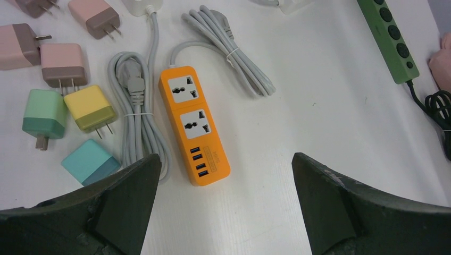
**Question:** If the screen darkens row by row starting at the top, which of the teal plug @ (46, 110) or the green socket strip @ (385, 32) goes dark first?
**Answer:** the green socket strip

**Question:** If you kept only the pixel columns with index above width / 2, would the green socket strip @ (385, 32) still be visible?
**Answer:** yes

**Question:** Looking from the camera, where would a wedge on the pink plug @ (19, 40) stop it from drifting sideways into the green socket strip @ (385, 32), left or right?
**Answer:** right

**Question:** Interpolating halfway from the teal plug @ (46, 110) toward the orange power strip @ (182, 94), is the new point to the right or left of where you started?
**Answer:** right

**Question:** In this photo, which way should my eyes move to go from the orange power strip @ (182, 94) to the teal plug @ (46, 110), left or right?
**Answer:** left

